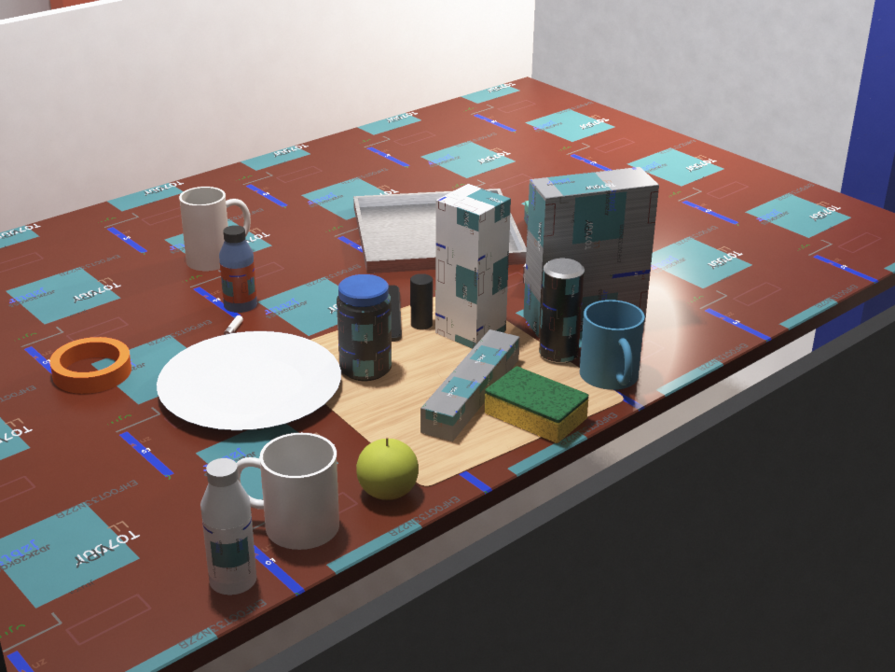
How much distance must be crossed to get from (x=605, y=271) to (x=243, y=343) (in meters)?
0.50

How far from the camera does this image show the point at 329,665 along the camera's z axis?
3.171ft

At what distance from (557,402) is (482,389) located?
102 mm

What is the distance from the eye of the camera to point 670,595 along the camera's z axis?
1.30 meters

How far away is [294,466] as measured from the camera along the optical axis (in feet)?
4.61

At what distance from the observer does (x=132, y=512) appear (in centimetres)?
141.8

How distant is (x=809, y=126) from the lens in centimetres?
416.6

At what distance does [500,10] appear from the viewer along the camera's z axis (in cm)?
255.0

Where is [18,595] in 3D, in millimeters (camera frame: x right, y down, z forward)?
(-438, 265, 1301)

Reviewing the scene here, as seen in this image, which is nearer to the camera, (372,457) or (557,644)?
(557,644)

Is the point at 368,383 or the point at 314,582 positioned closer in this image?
the point at 314,582

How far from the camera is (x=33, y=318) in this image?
5.861ft

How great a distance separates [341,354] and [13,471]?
424 mm

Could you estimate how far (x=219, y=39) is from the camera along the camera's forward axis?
84.51 inches

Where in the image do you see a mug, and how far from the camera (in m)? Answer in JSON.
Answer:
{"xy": [612, 347], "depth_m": 1.607}

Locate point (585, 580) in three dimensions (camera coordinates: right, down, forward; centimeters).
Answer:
(12.6, 22.4, 116.9)

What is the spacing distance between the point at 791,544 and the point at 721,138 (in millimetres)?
3143

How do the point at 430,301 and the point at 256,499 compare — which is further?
the point at 430,301
